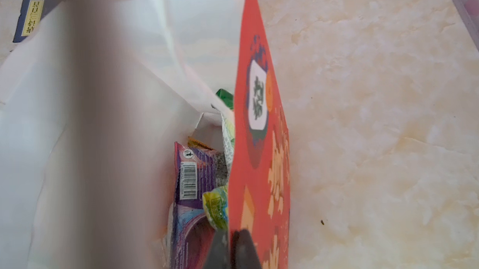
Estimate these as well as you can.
Suppose you drive the end effector forward by 0.36 m. Would you still come up short of the barcode? Answer yes or no. Answer: no
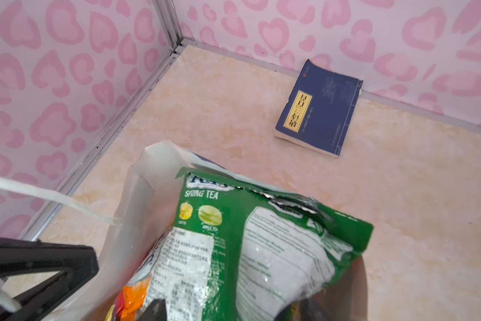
Suppose you drive the end effector forward by 0.08 m. Would you still come up short of the green packet? Answer yes or no. Answer: no
